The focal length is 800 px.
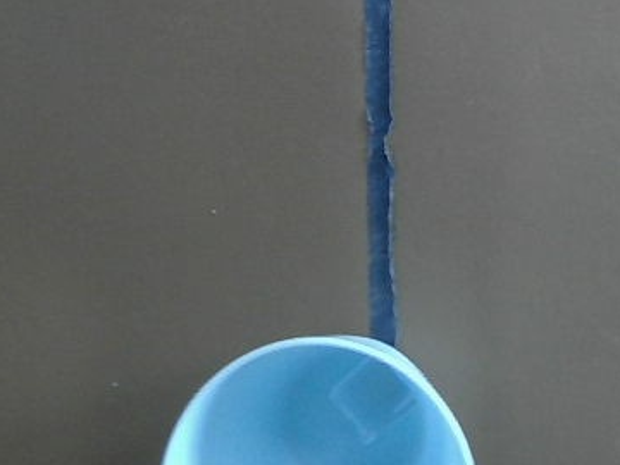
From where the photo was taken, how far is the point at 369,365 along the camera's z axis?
0.28 meters

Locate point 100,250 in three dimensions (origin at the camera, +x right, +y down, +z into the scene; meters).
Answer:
(-0.075, 0.006, 0.295)

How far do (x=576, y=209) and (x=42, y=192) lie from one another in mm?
191

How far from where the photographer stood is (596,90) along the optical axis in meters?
0.27

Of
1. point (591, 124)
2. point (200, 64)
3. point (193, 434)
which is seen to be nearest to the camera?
point (193, 434)

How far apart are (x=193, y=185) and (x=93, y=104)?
0.157 ft

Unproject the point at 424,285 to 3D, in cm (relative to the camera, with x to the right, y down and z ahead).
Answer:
(4.0, 1.8, 27.8)

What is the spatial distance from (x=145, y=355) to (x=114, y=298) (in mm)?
23

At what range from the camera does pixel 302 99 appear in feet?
0.93

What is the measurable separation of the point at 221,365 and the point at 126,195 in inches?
2.74

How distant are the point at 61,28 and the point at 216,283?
0.11 m

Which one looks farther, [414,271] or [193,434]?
[414,271]

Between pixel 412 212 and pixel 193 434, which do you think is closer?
pixel 193 434

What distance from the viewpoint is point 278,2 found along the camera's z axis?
28.5 centimetres

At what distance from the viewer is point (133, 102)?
0.29 metres

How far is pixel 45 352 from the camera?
299 millimetres

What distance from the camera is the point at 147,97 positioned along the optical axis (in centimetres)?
29.2

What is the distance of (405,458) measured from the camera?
0.28 metres

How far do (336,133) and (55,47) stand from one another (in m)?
0.11

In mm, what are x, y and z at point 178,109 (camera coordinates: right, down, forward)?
(-47, -45, 291)

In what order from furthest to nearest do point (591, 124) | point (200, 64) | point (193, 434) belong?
point (200, 64) → point (591, 124) → point (193, 434)

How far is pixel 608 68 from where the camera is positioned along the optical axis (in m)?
0.27
